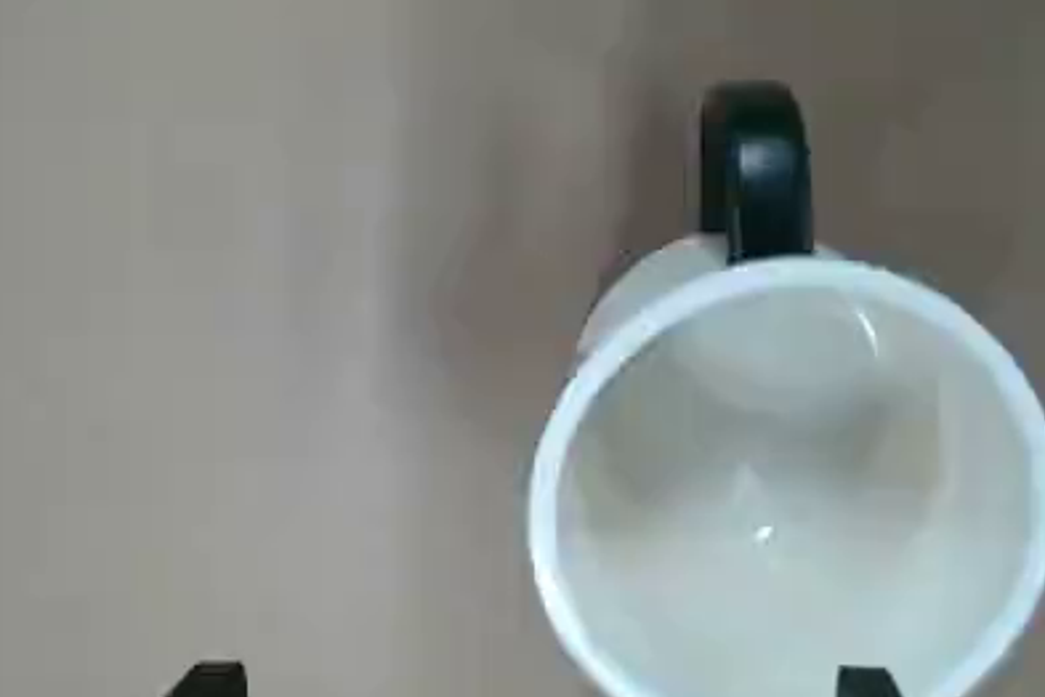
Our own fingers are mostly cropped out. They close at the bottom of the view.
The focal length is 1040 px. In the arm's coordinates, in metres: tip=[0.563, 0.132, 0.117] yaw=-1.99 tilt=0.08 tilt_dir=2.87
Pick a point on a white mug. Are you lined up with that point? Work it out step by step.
White mug: pixel (796, 466)
Spot straight below the gripper: (556, 608)
Error right in the picture ≈ 0.055 m
Error up in the picture ≈ 0.002 m
Picture right, in the arm's axes = (cos(yaw), sin(yaw)) = (cos(-1.99), sin(-1.99)) = (-0.407, -0.913)
Picture up, in the arm's axes = (-sin(yaw), cos(yaw)) = (0.913, -0.407)
Move = error right * picture right + error up * picture up = 0.055 * (-0.407, -0.913) + 0.002 * (0.913, -0.407) = (-0.021, -0.051) m
Goal = tip + move = (0.563, 0.132) + (-0.021, -0.051) = (0.542, 0.081) m
Length of the move = sqrt((-0.021)^2 + (-0.051)^2) = 0.055 m
Lined up (within 0.02 m)? 0.055 >= 0.02, so no
